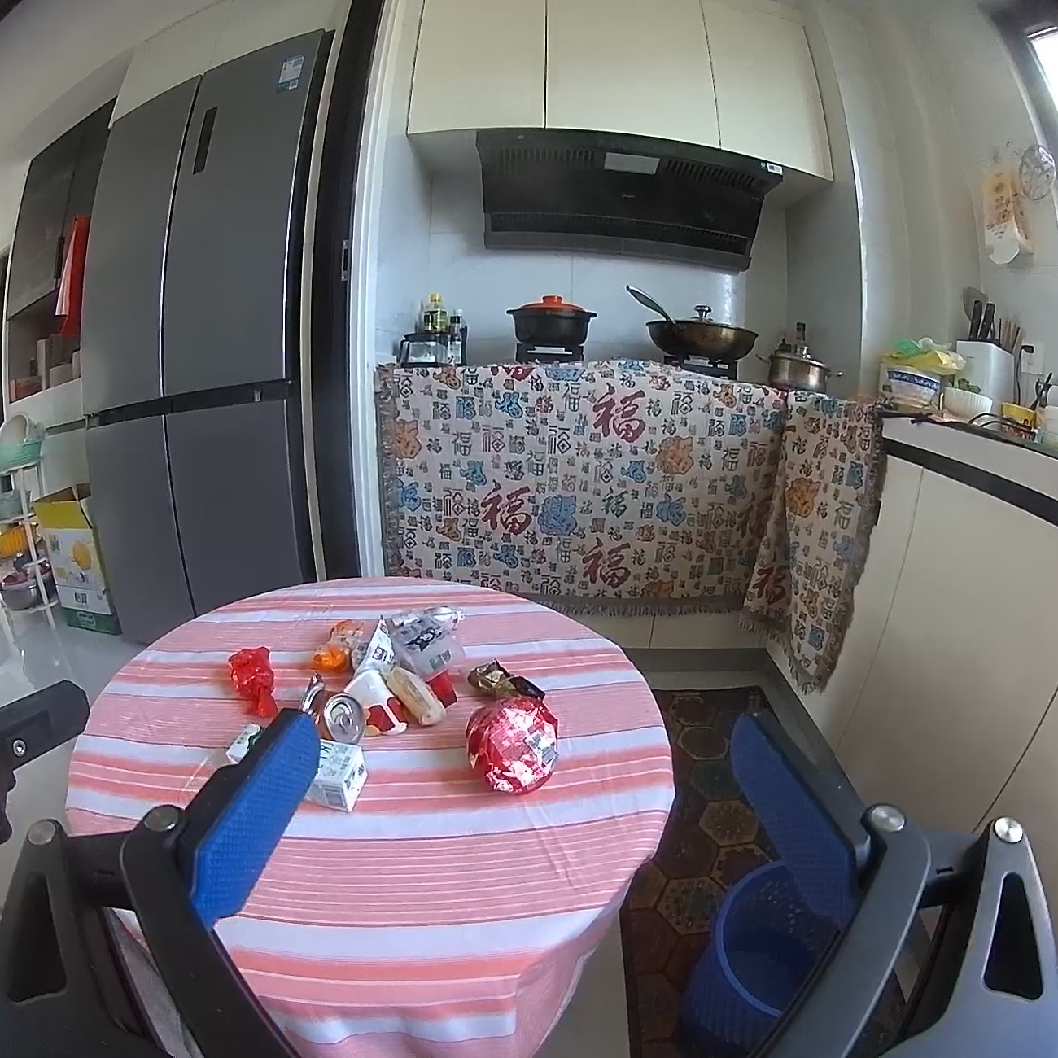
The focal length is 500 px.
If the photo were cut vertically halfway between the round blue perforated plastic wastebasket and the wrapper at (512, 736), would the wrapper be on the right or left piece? left
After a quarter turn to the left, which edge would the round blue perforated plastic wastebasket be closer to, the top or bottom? top
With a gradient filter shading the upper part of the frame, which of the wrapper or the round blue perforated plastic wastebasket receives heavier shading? the wrapper
